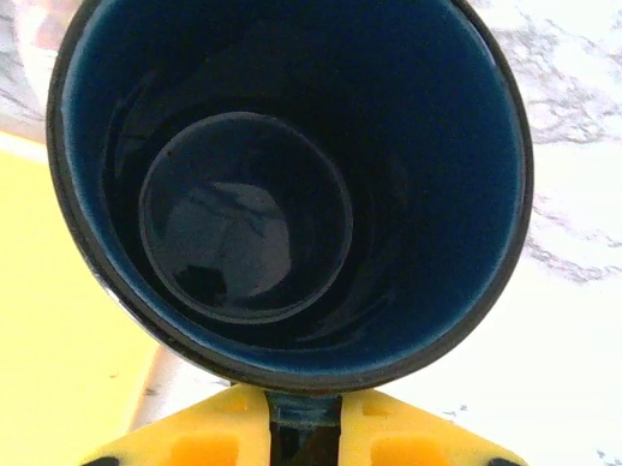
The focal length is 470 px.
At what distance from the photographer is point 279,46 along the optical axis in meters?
0.12

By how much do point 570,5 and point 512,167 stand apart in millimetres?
250

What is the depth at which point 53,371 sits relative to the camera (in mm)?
228

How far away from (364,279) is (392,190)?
26mm

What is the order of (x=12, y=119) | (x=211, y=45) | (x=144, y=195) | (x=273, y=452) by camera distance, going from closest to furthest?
(x=273, y=452) < (x=211, y=45) < (x=144, y=195) < (x=12, y=119)

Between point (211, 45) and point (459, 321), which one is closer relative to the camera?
point (459, 321)

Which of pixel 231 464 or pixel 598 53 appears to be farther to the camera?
pixel 598 53

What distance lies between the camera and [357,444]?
0.07 meters

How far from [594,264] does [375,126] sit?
181 millimetres

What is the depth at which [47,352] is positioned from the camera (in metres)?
0.23

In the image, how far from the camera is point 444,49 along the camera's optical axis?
0.325 feet

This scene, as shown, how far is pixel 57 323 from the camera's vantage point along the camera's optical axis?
0.765 ft

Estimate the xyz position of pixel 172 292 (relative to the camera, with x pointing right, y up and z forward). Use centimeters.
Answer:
(-4.2, -1.8, 14.2)

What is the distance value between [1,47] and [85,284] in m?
0.15

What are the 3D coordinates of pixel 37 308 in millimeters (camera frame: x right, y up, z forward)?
(-138, -38, 235)

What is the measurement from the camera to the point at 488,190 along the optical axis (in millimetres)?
97

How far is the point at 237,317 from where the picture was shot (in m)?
0.14

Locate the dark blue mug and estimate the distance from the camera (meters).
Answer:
(291, 165), 0.145 meters
